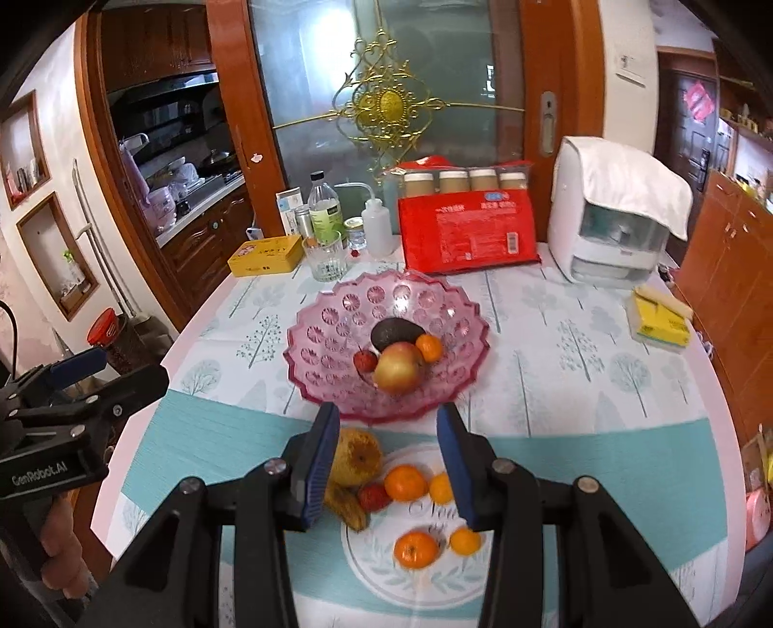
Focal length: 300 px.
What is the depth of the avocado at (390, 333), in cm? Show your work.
True size ≈ 7.4 cm
Edges: (370, 338), (420, 326)
Size in the image = √((420 − 370)² + (338 − 326)²) = 51 px
Depth = focal length × true size ÷ size in the image = 300 × 7.4 ÷ 51 = 43.5 cm
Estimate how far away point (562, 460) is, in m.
0.299
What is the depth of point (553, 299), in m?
0.500
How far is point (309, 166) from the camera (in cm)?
65.5
